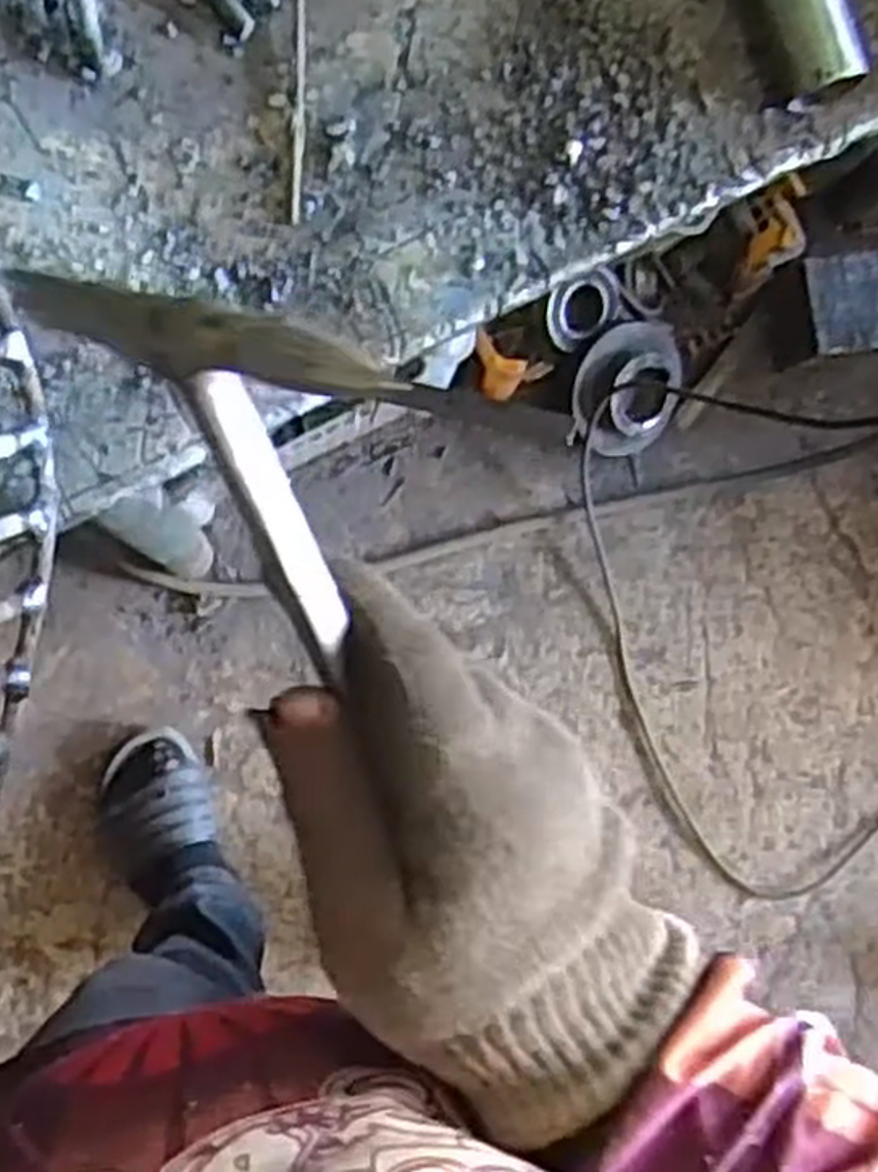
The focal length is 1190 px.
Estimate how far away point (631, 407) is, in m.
1.193
